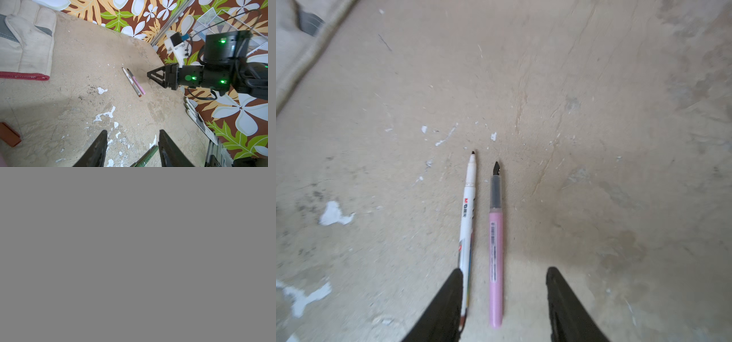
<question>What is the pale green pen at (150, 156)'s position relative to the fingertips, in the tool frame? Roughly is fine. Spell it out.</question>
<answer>right by four centimetres, down by eighteen centimetres, forward by seven centimetres</answer>
